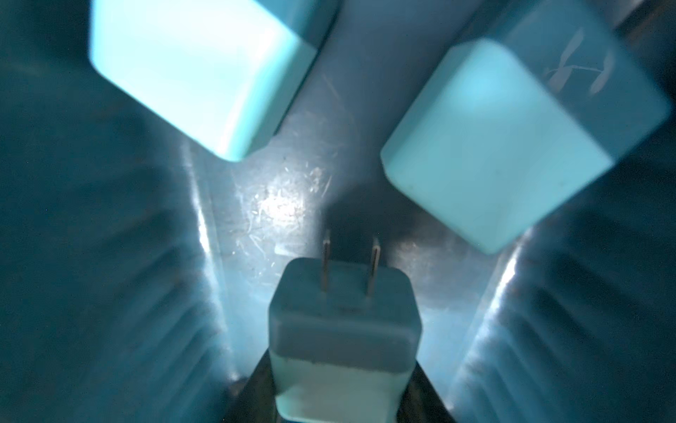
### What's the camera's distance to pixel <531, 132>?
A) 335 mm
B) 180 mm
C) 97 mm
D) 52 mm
D) 52 mm

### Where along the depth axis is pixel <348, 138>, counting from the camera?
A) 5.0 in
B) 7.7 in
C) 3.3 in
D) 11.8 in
C) 3.3 in

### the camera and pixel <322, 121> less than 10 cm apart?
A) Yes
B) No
A) Yes

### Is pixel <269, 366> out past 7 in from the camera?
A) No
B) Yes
A) No

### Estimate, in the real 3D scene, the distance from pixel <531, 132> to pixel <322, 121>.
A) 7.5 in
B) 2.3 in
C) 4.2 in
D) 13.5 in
B) 2.3 in

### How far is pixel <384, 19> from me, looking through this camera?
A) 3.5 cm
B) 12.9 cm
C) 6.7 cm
C) 6.7 cm

